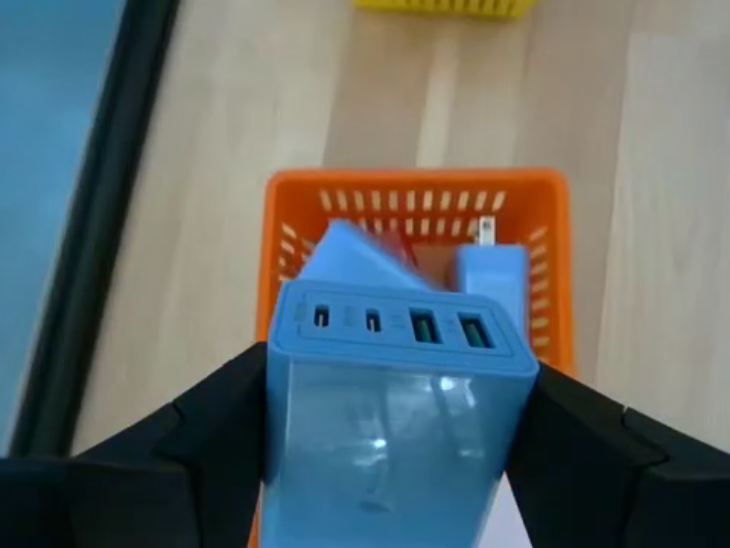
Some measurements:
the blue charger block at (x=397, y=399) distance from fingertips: 1.1 inches
